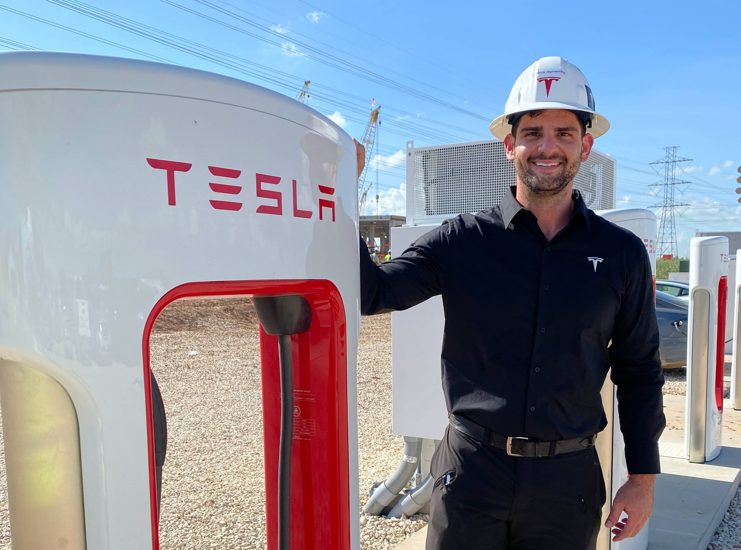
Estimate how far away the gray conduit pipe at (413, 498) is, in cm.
379.1
